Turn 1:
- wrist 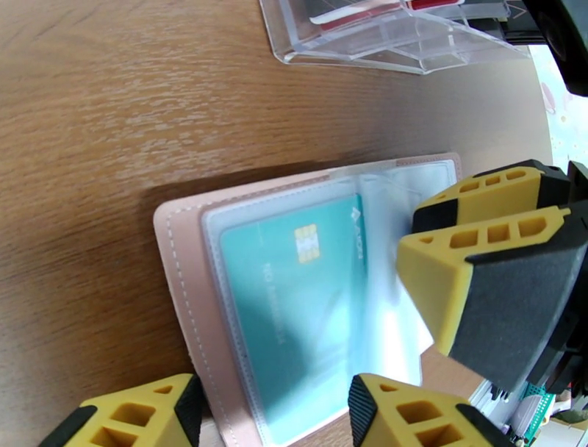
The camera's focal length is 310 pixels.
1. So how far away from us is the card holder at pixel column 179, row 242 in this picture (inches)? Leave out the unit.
3.1
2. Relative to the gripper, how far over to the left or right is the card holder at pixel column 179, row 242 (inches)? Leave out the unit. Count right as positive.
-1.1
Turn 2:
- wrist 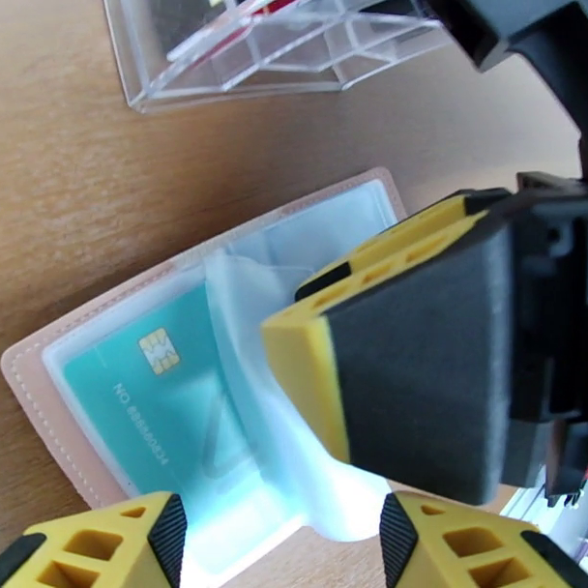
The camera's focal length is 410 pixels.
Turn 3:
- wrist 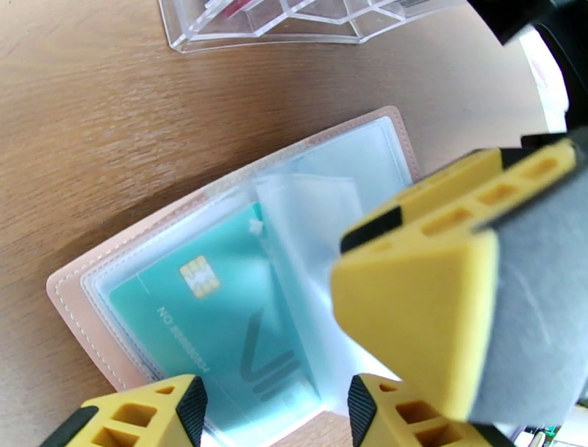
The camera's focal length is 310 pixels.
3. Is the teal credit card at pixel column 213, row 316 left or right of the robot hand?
left
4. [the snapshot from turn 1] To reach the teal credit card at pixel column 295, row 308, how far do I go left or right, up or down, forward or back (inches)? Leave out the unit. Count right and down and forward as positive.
[0.1, -0.7, 0.7]
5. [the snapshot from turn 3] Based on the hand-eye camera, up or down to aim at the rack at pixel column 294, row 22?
up
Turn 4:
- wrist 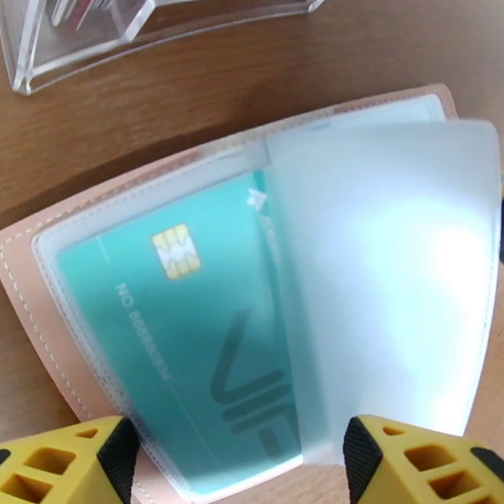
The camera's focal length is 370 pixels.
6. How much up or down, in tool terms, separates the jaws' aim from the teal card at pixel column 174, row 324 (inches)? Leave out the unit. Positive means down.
-1.0
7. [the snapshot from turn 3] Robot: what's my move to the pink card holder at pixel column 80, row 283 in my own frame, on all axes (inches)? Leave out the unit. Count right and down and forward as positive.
[-2.5, -1.3, 0.2]
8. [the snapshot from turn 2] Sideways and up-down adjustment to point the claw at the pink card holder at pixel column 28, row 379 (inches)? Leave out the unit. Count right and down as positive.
[-2.9, -0.9]
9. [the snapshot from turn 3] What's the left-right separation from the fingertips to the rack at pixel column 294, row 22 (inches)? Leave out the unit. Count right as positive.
0.2
